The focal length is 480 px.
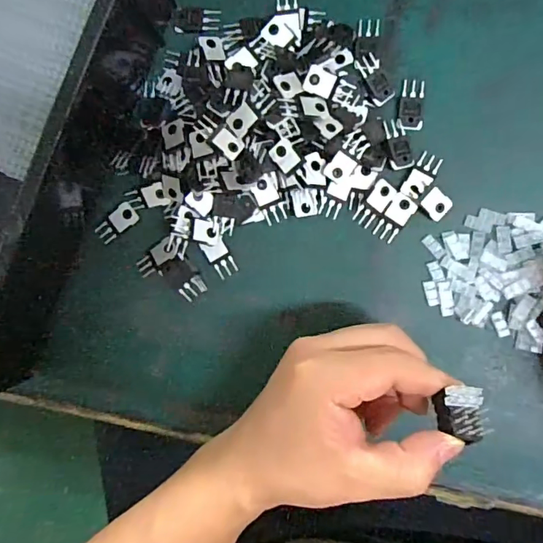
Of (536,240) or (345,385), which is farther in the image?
(536,240)

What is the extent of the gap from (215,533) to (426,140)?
26.2cm

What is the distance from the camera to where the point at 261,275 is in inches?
12.32

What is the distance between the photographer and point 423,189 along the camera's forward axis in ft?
0.971

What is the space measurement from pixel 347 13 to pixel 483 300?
0.201 m

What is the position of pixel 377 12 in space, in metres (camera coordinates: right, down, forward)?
(0.068, -0.166, 0.301)

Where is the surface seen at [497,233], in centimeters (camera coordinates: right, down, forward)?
(14.1, -2.4, 29.7)

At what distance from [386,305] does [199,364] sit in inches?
5.06

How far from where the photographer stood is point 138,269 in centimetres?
31.6

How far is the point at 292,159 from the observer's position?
0.282 m

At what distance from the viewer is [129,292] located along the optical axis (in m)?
0.320

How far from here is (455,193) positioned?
0.980 feet

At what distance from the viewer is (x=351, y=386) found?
0.767ft

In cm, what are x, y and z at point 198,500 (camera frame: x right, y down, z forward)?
(-4.0, 12.5, 26.4)

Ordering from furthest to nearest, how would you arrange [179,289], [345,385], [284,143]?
[179,289], [284,143], [345,385]

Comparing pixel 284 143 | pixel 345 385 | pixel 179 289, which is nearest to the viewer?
pixel 345 385

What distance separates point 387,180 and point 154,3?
0.636ft

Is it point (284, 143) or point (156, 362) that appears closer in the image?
point (284, 143)

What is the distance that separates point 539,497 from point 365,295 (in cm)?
16.1

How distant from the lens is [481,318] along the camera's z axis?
29.6 centimetres

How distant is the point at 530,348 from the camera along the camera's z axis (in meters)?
0.296

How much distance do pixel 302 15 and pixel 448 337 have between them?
0.739 ft

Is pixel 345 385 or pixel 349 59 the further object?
pixel 349 59
